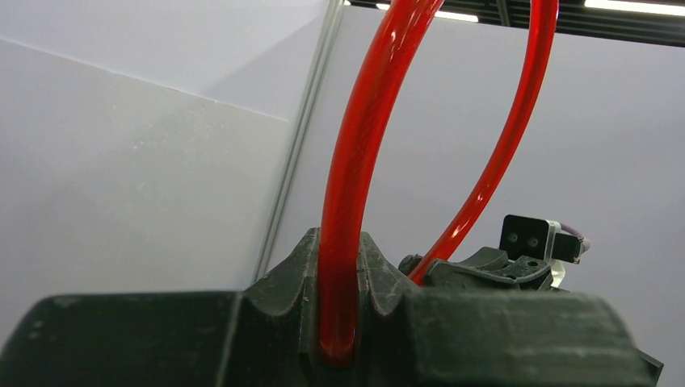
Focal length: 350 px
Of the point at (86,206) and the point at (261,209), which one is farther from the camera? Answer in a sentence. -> The point at (261,209) is further away.
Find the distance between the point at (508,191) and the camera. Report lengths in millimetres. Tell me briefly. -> 759 millimetres from the camera.
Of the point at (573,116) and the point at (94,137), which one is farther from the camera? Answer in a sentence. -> That's the point at (573,116).
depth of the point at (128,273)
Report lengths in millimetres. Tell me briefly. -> Close to 722 millimetres.
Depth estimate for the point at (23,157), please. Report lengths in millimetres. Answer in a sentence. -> The camera is 515 millimetres from the point at (23,157).
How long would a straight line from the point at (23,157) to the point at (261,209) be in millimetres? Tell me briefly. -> Straight line: 562 millimetres.
